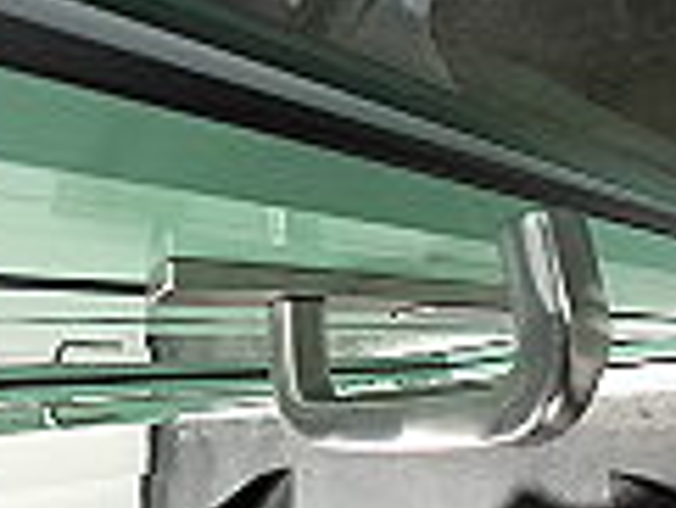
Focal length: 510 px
> How far apart are the point at 114,36 and the bent metal handle near 438,427 in real space, point to point (centimeters)?
11.9
> Looking at this photo, is the point at 393,265 or the bent metal handle near 438,427 farther from where the picture was taken?
point at 393,265
> The point at 187,214 and the point at 276,326: which of them is farther from the lens?
point at 276,326
> the depth at the point at 97,131 (centimeters)?
11.7
